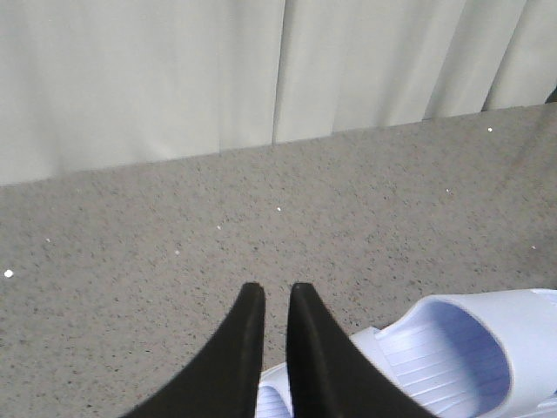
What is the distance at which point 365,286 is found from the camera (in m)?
0.413

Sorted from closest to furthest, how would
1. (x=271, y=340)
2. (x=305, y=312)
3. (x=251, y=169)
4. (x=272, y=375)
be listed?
(x=305, y=312)
(x=272, y=375)
(x=271, y=340)
(x=251, y=169)

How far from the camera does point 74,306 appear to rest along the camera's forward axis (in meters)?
0.350

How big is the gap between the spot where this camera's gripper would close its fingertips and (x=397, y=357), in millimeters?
243

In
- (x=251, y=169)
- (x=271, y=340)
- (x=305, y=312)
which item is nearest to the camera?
(x=305, y=312)

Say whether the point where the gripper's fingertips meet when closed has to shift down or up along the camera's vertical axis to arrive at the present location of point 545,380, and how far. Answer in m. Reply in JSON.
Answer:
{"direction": "down", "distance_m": 0.082}

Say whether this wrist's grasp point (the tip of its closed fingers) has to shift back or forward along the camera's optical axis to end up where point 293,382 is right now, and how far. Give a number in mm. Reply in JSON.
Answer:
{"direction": "back", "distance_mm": 19}

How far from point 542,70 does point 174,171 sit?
65.5cm

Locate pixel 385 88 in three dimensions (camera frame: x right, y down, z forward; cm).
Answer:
(15.1, -14.8, 61.4)

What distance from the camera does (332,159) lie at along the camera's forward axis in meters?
0.563

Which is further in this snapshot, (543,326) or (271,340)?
(271,340)

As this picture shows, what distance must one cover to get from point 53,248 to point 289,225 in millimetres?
225

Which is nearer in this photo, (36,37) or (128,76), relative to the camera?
(36,37)

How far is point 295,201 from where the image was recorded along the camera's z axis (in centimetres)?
49.0

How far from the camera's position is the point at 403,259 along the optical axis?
17.61 inches

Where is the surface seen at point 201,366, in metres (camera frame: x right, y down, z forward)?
(-0.013, 0.030, 0.074)

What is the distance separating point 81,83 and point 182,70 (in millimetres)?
98

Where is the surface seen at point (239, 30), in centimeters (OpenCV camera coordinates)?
(-4.1, -16.8, 44.8)

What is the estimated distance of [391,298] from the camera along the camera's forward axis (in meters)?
0.407

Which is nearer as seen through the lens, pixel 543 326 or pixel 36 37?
pixel 543 326

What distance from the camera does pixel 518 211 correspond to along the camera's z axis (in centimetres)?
54.2

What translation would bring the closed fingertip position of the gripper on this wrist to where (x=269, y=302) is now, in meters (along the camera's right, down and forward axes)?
(-0.008, 0.065, 0.265)

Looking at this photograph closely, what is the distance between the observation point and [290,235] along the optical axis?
44.7 cm

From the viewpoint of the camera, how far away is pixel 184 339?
13.51 inches

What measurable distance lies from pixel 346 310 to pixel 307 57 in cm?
29.0

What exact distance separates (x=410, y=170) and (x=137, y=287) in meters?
0.375

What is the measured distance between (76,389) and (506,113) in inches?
29.50
